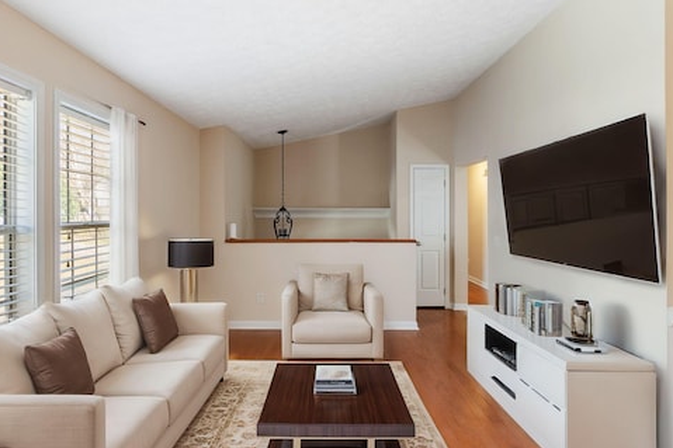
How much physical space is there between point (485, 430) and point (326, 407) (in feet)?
4.14

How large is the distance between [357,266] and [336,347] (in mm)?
1027

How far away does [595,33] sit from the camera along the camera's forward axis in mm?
3237

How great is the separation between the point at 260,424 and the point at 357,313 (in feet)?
8.35

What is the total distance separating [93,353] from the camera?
9.08ft

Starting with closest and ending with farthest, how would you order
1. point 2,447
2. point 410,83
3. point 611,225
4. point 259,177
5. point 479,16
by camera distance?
point 2,447 → point 611,225 → point 479,16 → point 410,83 → point 259,177

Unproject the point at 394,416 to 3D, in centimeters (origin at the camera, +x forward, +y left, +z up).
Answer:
(242, -29, -98)

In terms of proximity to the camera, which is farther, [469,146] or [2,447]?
[469,146]

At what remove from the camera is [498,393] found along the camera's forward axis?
3.58 metres

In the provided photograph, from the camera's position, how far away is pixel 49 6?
2491 mm

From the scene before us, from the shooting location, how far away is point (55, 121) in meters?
2.97

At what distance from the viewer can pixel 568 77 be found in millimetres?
3593

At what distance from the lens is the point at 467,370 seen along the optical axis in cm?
433

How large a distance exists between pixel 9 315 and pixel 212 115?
3236mm

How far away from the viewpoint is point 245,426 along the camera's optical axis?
314cm

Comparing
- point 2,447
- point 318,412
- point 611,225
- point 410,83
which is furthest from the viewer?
point 410,83

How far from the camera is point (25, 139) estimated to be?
2765 mm

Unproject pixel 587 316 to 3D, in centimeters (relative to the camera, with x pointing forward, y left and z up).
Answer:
(302, -159, -58)

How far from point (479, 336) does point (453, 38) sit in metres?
2.63

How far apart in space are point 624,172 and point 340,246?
3.37 m

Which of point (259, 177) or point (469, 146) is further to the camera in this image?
point (259, 177)

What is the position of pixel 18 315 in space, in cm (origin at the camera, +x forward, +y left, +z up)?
(275, 190, -54)
